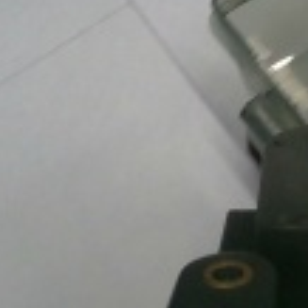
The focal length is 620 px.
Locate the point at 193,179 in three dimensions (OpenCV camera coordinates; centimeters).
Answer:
(1.2, 0.8, 18.8)

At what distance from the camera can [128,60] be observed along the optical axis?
0.21 metres

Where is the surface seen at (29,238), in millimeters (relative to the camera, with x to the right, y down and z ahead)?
(-35, 25, 198)

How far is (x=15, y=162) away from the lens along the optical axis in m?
0.21

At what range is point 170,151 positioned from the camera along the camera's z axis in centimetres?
19.5

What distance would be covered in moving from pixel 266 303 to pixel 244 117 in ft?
0.32

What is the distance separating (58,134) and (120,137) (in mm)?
21

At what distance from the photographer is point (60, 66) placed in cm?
22.3

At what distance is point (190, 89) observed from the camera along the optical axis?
202mm

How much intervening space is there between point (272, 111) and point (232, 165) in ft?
0.14

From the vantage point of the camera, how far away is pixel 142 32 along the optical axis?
8.61 inches

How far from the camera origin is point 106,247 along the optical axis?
0.619 feet

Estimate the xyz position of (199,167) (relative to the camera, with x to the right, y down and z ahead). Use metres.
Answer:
(0.014, 0.004, 0.189)

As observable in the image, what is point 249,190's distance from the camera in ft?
0.59

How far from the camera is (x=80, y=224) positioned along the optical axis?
0.638ft

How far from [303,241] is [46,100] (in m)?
0.16

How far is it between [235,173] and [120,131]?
0.138 feet
